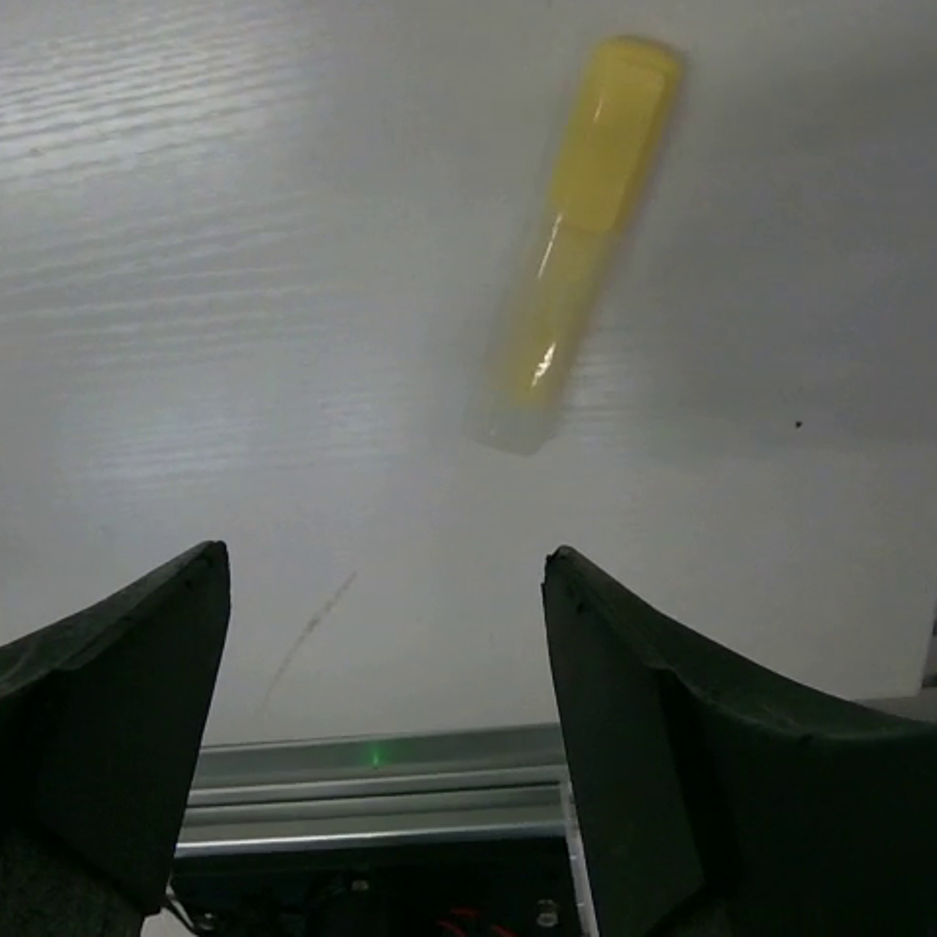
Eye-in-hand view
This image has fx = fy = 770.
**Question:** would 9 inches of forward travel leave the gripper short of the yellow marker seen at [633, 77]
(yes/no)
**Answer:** No.

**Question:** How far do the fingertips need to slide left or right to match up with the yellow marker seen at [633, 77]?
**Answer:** About 6.0 centimetres to the right, I think.

